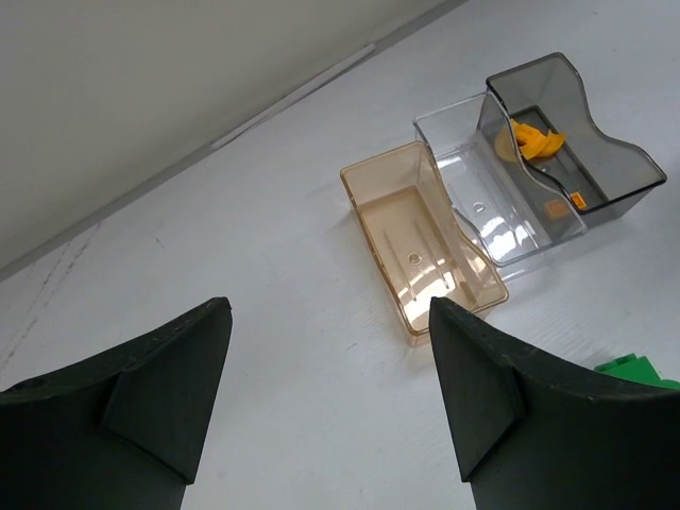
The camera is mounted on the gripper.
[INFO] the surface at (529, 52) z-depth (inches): 18.9
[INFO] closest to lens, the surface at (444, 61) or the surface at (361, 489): surface at (361, 489)
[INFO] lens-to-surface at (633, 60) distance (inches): 18.1
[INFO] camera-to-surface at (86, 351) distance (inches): 15.7
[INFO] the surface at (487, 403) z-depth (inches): 3.5
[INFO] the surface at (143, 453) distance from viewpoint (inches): 3.4
